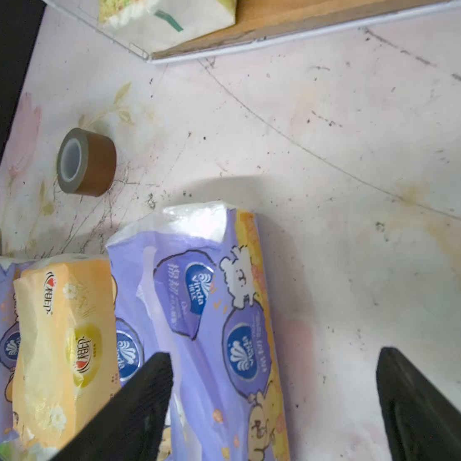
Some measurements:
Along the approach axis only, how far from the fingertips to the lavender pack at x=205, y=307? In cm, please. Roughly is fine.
4 cm
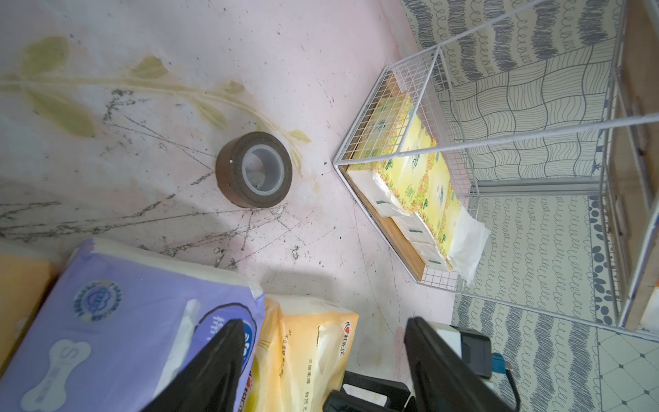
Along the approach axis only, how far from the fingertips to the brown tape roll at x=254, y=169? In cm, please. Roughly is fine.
11 cm
